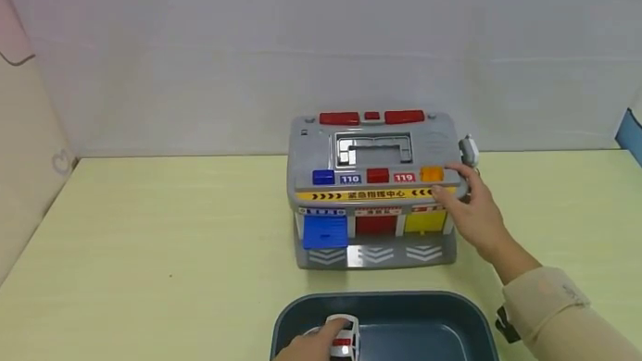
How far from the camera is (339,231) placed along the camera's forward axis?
0.552 meters

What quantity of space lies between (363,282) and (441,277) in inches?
4.22

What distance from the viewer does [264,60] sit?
64.3 cm

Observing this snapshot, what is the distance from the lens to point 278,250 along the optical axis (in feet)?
2.181

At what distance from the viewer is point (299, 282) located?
619 mm

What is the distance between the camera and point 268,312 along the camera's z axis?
1.922 ft

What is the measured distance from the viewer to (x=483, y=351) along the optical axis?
50.3 cm

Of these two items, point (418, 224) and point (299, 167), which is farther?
point (418, 224)

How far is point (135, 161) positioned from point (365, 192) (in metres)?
0.497

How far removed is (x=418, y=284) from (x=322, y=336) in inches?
7.55

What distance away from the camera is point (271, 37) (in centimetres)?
62.8

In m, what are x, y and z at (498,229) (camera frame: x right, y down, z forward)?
(0.205, 0.063, 0.502)

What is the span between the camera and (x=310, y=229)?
0.555m

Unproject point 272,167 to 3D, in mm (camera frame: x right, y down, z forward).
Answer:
(-91, -27, 844)

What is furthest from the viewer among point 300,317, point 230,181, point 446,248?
point 230,181

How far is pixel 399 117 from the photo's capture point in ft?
2.012

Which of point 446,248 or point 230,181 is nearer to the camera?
point 446,248

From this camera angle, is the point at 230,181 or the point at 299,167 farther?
the point at 230,181

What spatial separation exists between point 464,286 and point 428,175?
0.566 feet

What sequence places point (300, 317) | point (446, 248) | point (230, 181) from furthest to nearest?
point (230, 181) → point (446, 248) → point (300, 317)

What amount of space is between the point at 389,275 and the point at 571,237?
277 mm

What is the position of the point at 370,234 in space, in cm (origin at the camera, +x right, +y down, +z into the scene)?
(7.2, 8.6, 64.4)

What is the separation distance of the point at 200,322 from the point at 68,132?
43.9 cm
